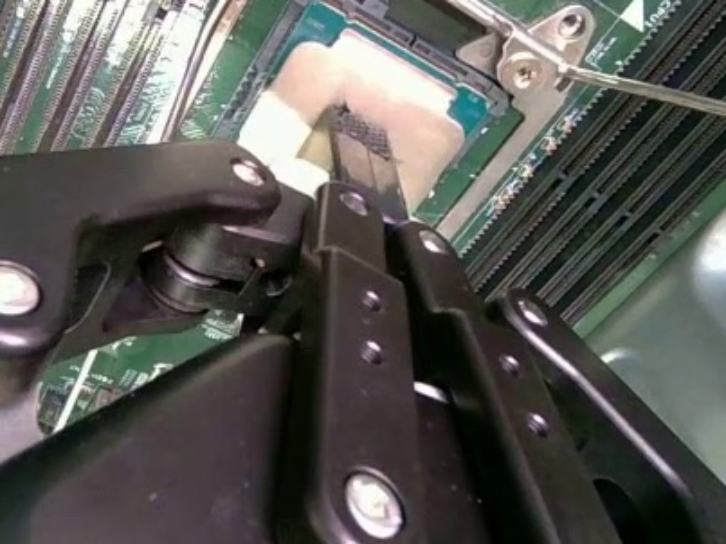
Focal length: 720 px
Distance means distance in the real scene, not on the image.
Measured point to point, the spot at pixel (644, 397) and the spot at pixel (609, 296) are 3cm apart.
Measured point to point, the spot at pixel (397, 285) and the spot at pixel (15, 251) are 5cm apart.
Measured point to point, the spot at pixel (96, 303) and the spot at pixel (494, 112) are 9cm apart.
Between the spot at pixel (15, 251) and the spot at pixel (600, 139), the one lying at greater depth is the spot at pixel (600, 139).
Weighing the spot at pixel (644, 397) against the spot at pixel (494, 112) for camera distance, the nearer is the spot at pixel (494, 112).
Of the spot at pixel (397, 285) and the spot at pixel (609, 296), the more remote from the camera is the spot at pixel (609, 296).
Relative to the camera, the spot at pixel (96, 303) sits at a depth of 10cm.
